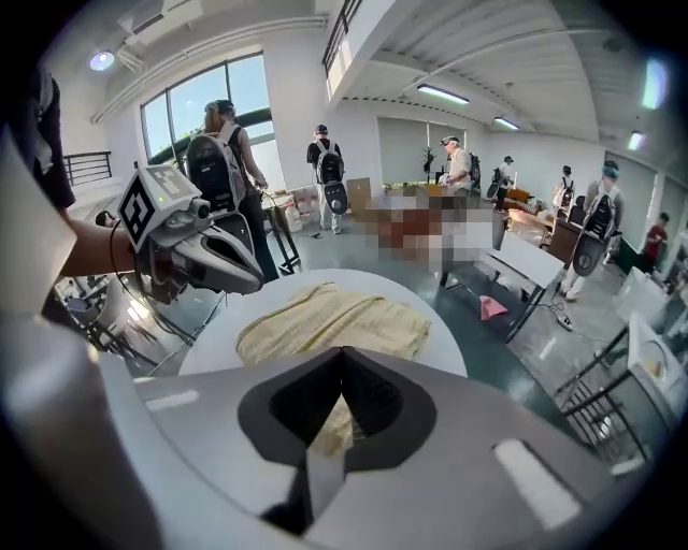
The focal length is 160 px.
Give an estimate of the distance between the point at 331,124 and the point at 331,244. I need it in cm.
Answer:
The direct distance between the point at 331,124 and the point at 331,244 works out to 299.3 cm.
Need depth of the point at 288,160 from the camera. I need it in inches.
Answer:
The point at 288,160 sits 125.2 in from the camera.
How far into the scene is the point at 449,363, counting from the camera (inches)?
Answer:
The point at 449,363 lies at roughly 7.3 in from the camera.
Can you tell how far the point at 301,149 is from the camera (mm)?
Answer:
Along the camera's viewing axis, the point at 301,149 is 3122 mm out.
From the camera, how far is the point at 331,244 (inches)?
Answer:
Measured from the camera, the point at 331,244 is 91.9 in away.
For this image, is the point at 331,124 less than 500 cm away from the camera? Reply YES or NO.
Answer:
YES.
